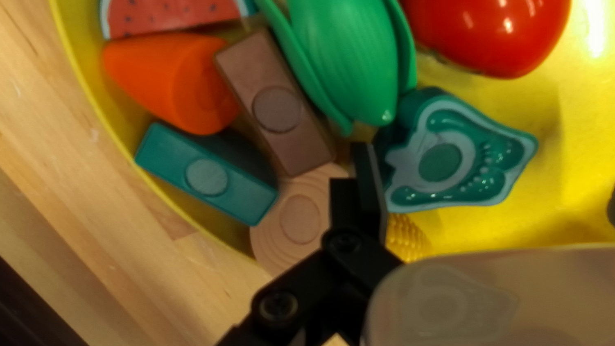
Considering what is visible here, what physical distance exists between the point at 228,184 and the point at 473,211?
0.359ft

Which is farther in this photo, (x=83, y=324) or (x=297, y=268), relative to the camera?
(x=83, y=324)

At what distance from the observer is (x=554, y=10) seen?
130 millimetres

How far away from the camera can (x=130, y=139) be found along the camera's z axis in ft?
0.53

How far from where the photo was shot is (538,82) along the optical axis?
16.3 centimetres

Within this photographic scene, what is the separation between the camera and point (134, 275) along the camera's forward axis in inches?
9.13

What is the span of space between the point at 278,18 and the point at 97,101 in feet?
0.24

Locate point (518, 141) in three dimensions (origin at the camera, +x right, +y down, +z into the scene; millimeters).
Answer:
(76, -11, 155)

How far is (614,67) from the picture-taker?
15.9 cm

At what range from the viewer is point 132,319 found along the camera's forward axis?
250 mm

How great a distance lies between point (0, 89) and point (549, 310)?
0.21m

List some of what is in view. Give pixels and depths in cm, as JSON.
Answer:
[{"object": "teal block", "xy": [206, 176], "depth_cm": 15.8}, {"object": "brown block", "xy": [274, 106], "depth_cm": 14.4}, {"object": "wooden disc", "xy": [297, 221], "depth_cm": 16.4}, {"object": "red tomato", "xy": [489, 5], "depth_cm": 12.6}, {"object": "green corn husk", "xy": [346, 33], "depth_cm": 12.9}, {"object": "orange carrot", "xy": [169, 82], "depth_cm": 13.8}]

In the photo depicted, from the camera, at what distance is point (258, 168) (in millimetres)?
163

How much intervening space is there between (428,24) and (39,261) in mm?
221

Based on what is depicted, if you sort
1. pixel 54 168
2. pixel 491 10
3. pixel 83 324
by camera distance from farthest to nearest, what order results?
pixel 83 324 > pixel 54 168 > pixel 491 10

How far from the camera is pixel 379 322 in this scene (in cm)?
7.1

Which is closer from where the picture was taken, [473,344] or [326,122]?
[473,344]

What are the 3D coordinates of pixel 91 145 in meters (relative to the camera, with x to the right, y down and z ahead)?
(-0.095, -0.012, 0.193)
